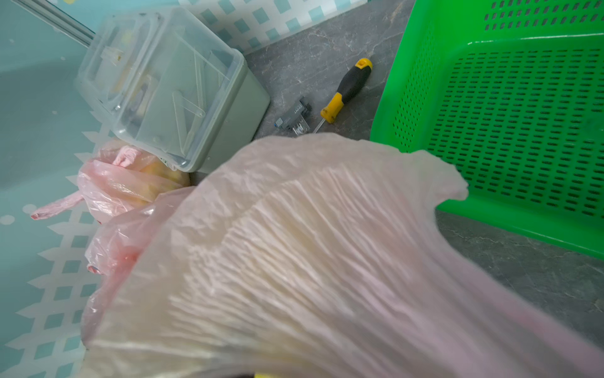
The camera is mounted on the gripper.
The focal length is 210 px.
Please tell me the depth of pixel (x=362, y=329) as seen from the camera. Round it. Maybe 7 cm.
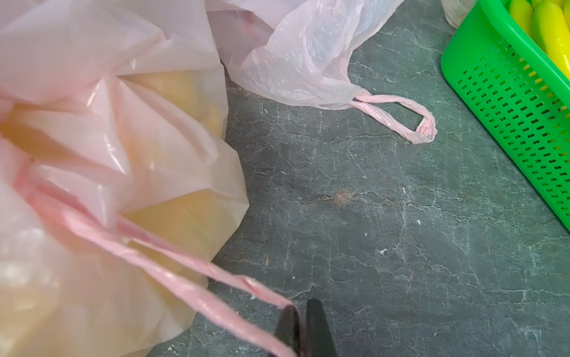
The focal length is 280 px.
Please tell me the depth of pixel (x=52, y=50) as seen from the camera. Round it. Maybe 8 cm.
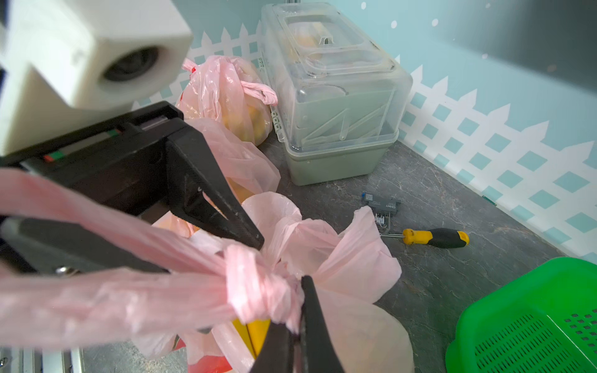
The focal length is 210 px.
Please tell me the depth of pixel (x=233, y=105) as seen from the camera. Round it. Maybe 41 cm.
